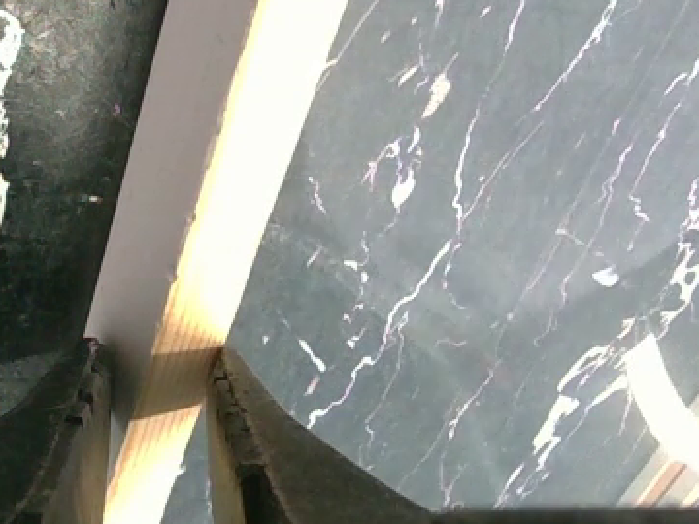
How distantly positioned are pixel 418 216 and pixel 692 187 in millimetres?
117

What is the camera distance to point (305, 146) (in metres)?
0.157

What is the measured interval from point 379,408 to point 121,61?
0.140 metres

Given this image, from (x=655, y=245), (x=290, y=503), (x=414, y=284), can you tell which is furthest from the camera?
(x=655, y=245)

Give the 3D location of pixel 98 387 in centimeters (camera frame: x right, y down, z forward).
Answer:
(-3.6, 1.8, 11.7)

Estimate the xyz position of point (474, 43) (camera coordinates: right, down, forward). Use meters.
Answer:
(0.023, -0.042, 0.171)

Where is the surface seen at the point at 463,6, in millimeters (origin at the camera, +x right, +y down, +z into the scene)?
(20, -47, 162)

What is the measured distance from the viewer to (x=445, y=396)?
257mm

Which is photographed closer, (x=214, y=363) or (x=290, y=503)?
(x=290, y=503)

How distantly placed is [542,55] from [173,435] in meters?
0.109

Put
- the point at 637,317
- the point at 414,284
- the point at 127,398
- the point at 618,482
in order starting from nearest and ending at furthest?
the point at 127,398 < the point at 414,284 < the point at 637,317 < the point at 618,482

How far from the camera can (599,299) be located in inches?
11.03

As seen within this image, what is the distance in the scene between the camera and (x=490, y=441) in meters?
0.297

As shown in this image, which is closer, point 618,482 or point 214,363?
point 214,363

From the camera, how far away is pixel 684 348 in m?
0.359

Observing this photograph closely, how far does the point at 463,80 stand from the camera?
17.5 cm

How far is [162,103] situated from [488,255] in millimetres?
117

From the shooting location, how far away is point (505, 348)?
26.1cm

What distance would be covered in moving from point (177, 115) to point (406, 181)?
70 mm

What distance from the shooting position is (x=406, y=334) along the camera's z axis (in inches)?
8.70

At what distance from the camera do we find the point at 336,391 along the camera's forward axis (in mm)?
216

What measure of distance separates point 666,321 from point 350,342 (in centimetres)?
16.6

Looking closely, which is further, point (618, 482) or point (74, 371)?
point (618, 482)
